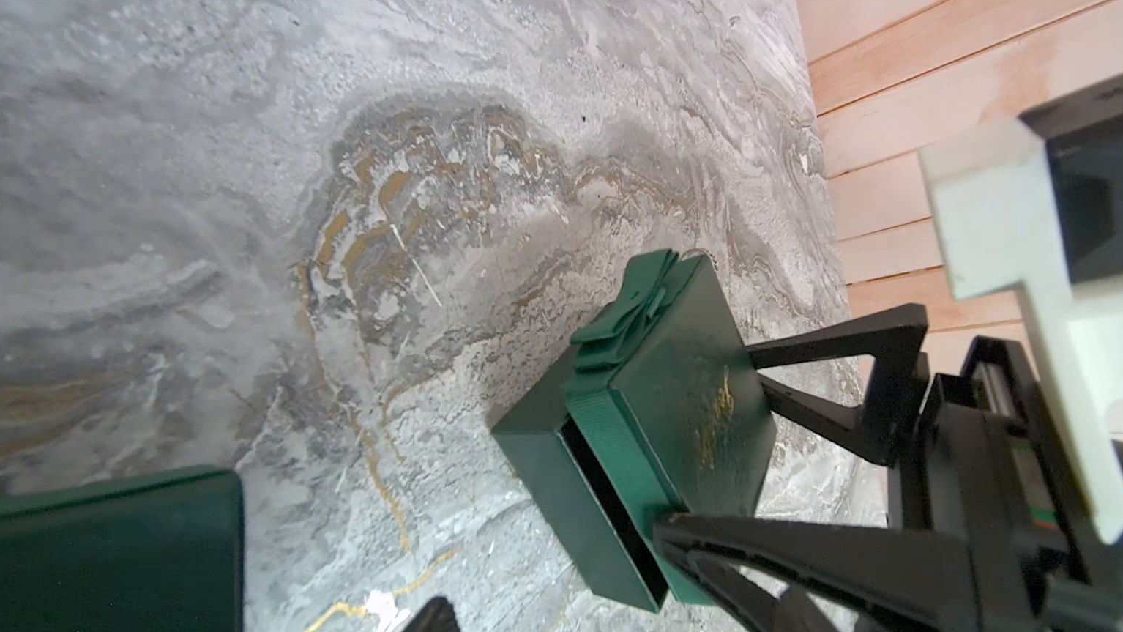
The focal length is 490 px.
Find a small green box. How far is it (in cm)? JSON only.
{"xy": [641, 431], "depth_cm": 13.3}
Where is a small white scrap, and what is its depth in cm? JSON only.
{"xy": [383, 608], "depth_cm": 13.5}
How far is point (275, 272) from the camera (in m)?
0.123
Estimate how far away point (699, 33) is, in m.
0.318
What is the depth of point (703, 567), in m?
0.141
